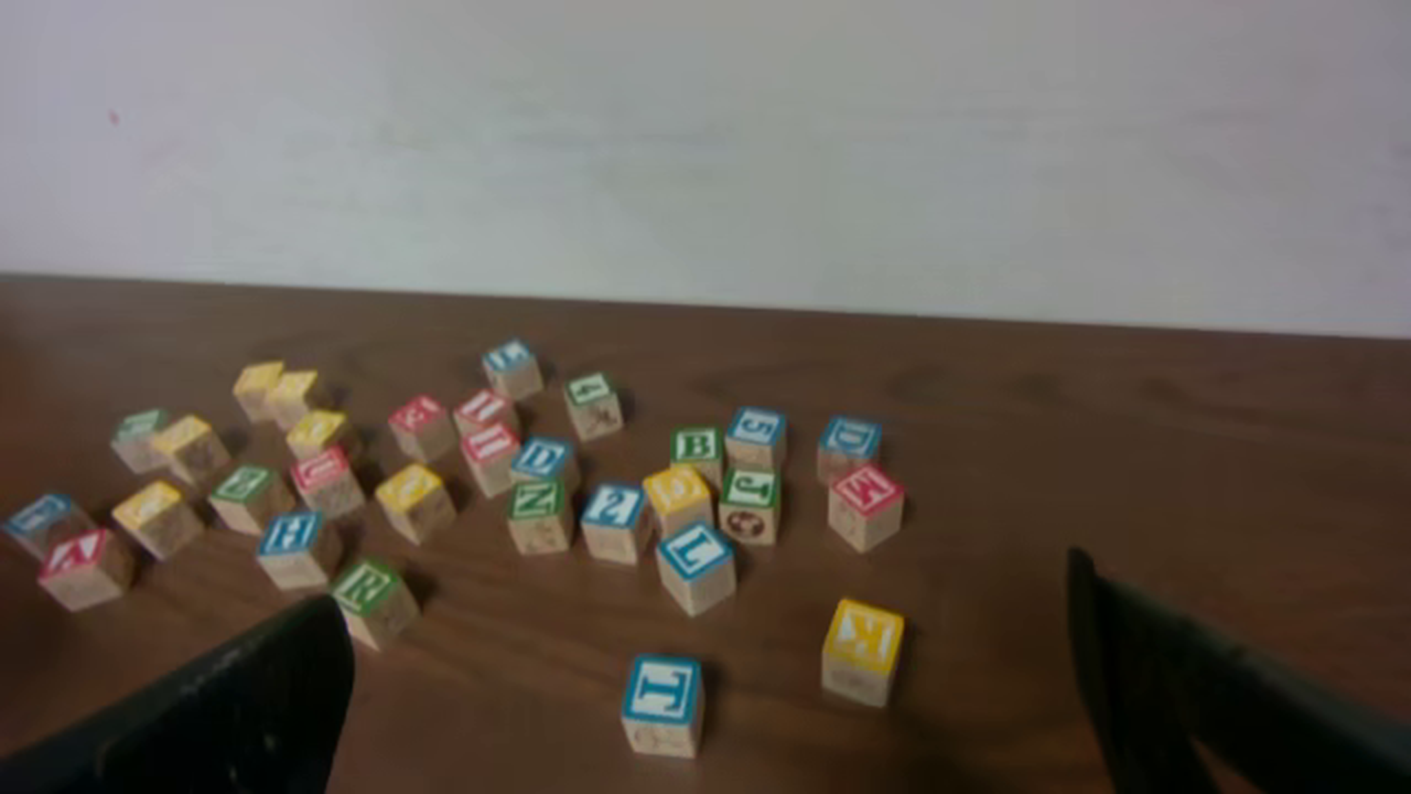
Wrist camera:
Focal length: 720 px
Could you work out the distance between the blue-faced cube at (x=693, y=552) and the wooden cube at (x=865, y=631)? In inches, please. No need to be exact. Roughly 4 in in a straight line.
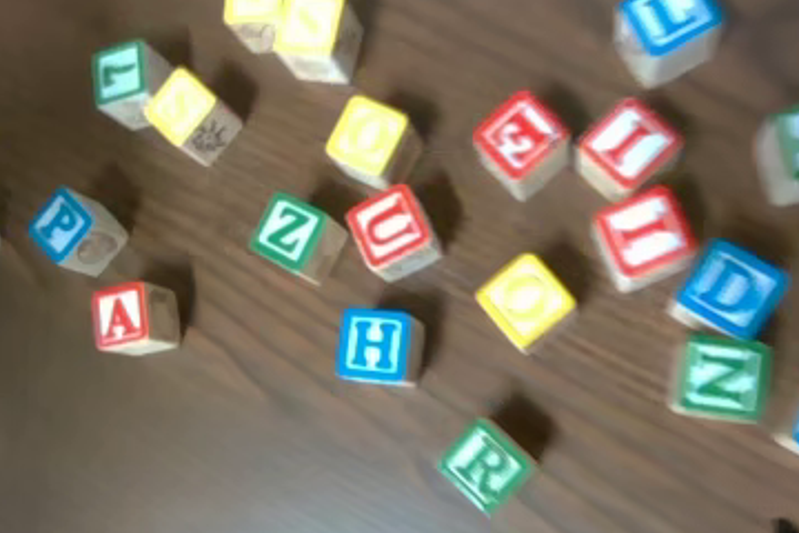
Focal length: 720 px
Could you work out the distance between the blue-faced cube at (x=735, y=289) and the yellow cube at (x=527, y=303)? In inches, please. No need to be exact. Roughly 3 in in a straight line.
